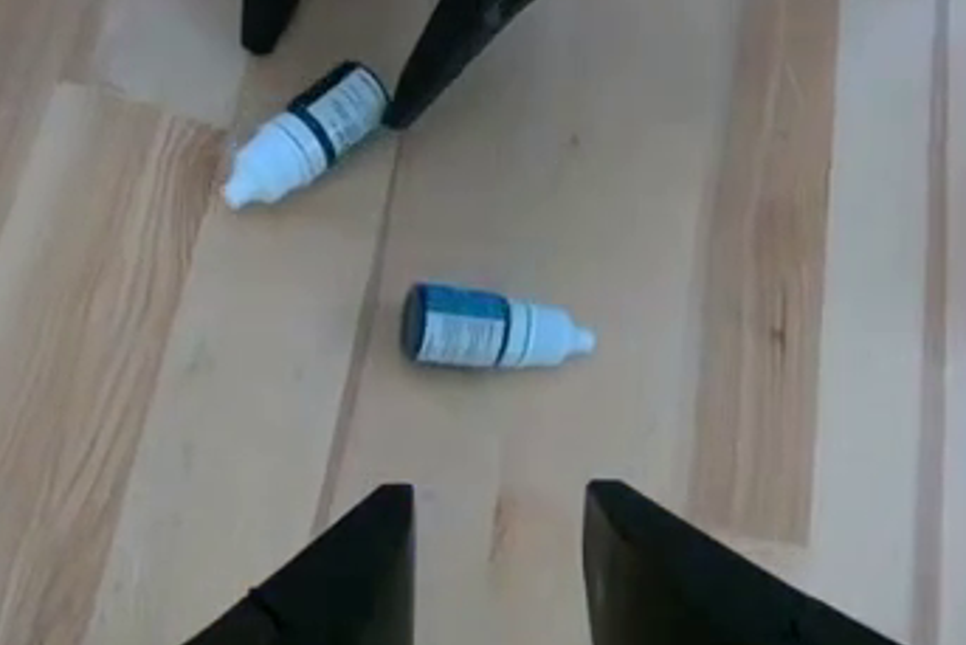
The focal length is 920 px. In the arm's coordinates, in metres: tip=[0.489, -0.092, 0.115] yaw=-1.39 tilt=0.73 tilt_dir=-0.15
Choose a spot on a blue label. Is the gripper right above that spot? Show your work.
Blue label: pixel (485, 325)
Spot straight below the gripper: (335, 605)
Gap right in the image ≈ 0.032 m
Gap up in the image ≈ 0.065 m
Image right, in the arm's axes = (cos(yaw), sin(yaw)) = (cos(-1.39), sin(-1.39)) = (0.180, -0.984)
Image up, in the arm's axes = (-sin(yaw), cos(yaw)) = (0.984, 0.180)
Move = gap right × image right + gap up × image up = 0.032 × (0.180, -0.984) + 0.065 × (0.984, 0.180) = (0.070, -0.020) m
New position = tip + move = (0.489, -0.092) + (0.070, -0.020) = (0.559, -0.112) m
Length of the move = √(0.070² + (-0.020)²) = 0.073 m
Lined up (within 0.02 m)? 0.073 ≥ 0.02, so no
